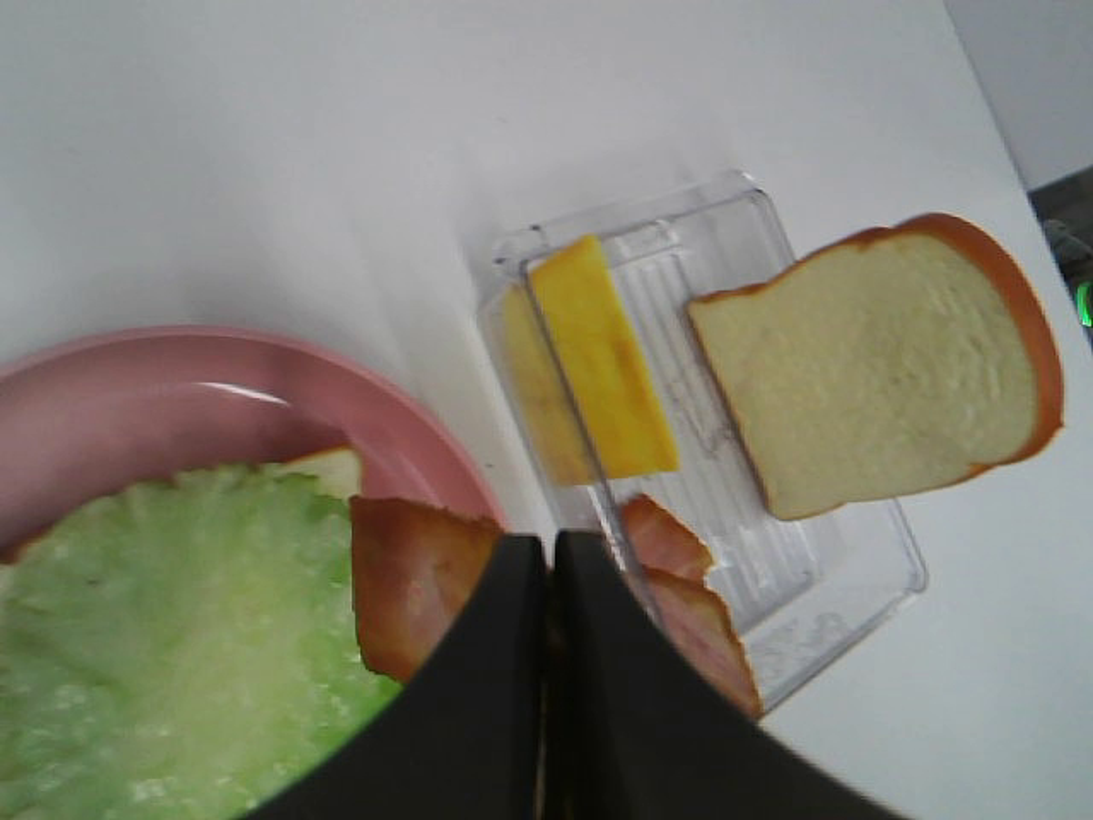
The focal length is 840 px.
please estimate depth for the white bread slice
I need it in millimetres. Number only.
319
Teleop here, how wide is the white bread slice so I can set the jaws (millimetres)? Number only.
134
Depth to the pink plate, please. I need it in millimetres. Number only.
265
